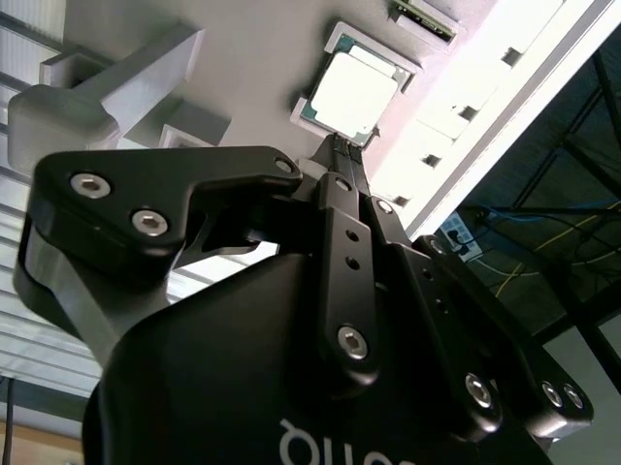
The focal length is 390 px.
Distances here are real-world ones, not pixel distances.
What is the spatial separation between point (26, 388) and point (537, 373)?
115.1 centimetres

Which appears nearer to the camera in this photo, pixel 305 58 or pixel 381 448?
pixel 381 448

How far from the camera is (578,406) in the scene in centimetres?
9.2

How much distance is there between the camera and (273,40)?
22.7 cm

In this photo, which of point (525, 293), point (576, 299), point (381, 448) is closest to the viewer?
point (381, 448)

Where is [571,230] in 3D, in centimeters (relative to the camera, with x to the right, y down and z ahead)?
(87.7, -0.4, 126.5)

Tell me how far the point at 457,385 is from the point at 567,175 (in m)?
1.32

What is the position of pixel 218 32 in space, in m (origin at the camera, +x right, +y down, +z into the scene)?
(-0.053, -0.117, 0.225)

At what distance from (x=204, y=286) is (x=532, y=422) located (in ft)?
1.05

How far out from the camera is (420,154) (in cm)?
27.6

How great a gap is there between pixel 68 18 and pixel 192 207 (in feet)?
0.70

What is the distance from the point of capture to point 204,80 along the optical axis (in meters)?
0.24

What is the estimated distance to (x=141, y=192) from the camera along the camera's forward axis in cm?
7.9

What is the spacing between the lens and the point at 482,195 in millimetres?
1211

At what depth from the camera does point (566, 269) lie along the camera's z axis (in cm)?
136.1

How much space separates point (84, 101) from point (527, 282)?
1.60 meters

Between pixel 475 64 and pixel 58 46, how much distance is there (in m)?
0.26

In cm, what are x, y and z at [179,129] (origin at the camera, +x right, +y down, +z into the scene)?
(-7.5, -6.0, 22.4)

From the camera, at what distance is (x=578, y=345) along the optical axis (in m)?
1.46

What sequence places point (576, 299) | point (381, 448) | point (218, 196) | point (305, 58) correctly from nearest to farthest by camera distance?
1. point (381, 448)
2. point (218, 196)
3. point (305, 58)
4. point (576, 299)

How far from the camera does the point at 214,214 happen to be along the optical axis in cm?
10.4

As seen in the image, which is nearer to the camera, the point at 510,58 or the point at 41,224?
the point at 41,224

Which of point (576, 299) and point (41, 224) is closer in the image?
point (41, 224)
